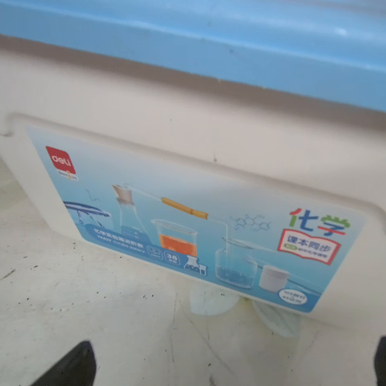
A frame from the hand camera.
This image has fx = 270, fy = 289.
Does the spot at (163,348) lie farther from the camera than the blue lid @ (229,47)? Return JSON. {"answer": true}
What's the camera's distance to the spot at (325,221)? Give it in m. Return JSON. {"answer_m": 0.117}
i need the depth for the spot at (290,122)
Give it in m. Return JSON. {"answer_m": 0.092}
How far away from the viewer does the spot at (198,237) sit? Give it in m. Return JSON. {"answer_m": 0.165}
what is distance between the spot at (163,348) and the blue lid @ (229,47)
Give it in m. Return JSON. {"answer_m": 0.176}
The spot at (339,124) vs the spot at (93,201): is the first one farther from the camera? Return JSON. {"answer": false}
